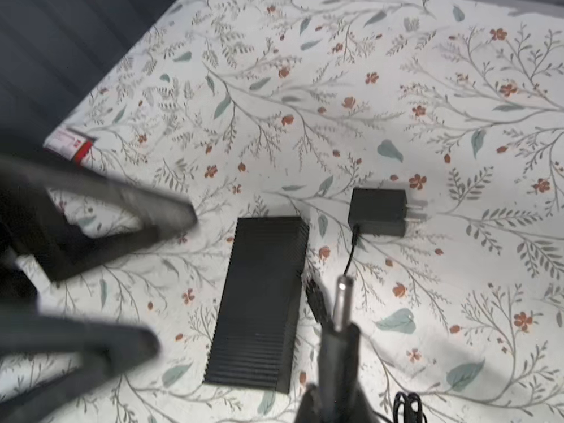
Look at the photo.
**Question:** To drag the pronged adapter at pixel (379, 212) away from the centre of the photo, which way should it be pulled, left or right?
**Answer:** Right.

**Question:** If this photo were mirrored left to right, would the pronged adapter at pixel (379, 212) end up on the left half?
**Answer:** Yes.

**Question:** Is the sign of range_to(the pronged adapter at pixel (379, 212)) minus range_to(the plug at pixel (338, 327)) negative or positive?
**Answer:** Positive.

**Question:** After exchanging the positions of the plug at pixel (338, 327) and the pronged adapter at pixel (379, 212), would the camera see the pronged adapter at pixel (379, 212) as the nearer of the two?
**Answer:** Yes.

